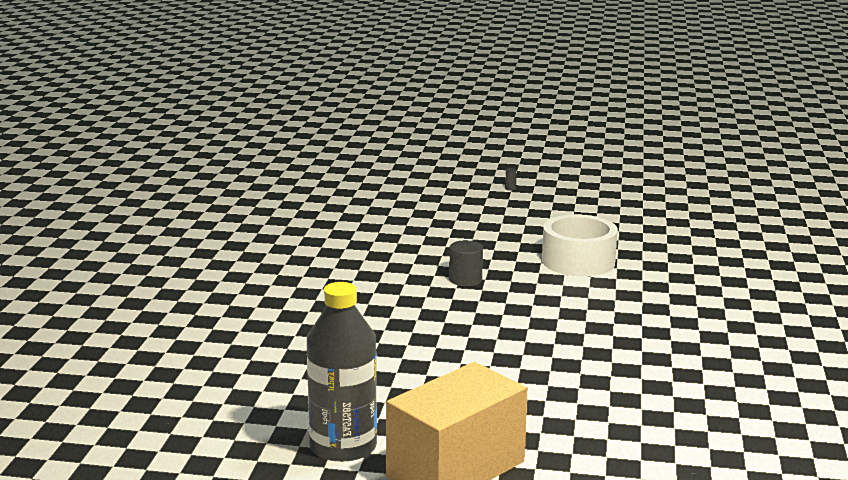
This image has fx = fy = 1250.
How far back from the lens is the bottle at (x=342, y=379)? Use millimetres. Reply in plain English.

The range from the camera to the bottle at (x=342, y=379) is 1157 mm.

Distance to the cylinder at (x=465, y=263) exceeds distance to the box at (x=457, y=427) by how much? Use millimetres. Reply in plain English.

The additional distance from the camera to the cylinder at (x=465, y=263), beyond the box at (x=457, y=427), is 448 mm.

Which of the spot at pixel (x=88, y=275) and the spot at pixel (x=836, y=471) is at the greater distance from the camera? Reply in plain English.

Between the spot at pixel (x=836, y=471) and the spot at pixel (x=88, y=275), the one that lies farther from the camera is the spot at pixel (x=88, y=275).

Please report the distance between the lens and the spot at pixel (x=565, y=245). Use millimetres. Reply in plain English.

Along the camera's viewing axis, the spot at pixel (x=565, y=245) is 1588 mm out.

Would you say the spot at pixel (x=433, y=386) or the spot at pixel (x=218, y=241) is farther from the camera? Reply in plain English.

From the camera's viewpoint, the farther of the spot at pixel (x=433, y=386) and the spot at pixel (x=218, y=241) is the spot at pixel (x=218, y=241).

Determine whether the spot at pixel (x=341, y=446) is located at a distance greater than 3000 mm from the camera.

no

